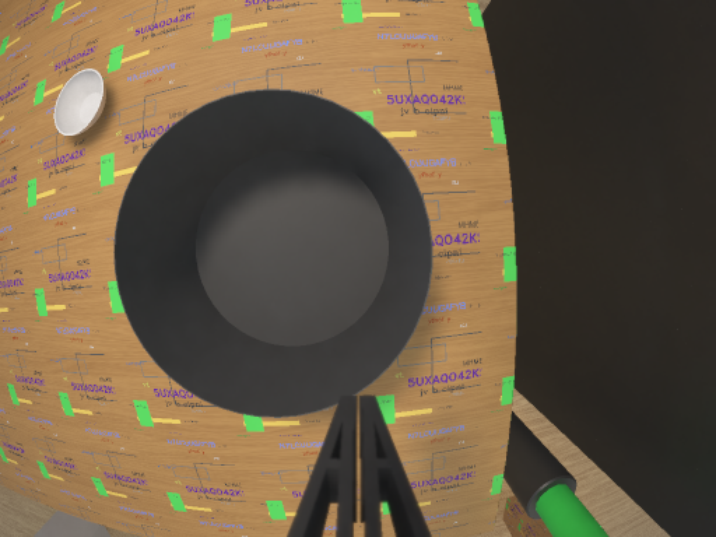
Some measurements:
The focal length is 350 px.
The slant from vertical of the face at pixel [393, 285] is 7°.
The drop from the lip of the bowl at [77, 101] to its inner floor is 29mm.
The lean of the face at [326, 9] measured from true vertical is 90°.
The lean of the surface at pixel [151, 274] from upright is 4°.
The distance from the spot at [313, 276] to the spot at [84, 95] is 388mm.
